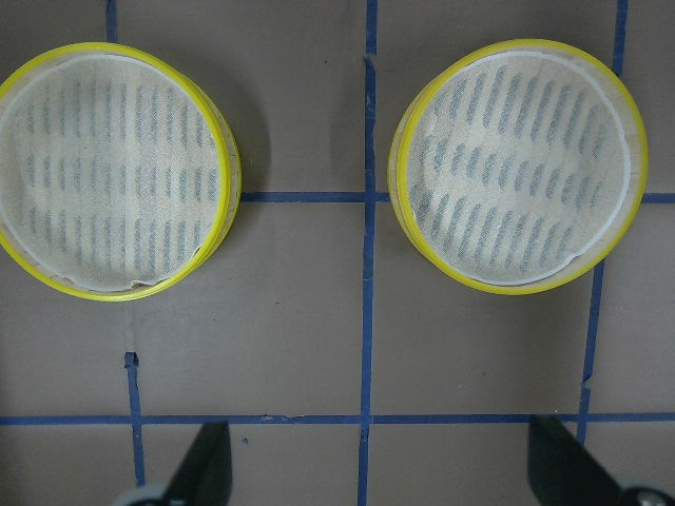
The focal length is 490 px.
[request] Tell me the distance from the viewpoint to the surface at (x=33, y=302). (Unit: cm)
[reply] around 50 centimeters
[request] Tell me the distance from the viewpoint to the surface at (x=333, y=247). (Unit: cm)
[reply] around 50 centimeters
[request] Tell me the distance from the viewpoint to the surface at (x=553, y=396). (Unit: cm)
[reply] around 53 centimeters
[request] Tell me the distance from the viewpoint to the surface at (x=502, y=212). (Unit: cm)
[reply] around 47 centimeters
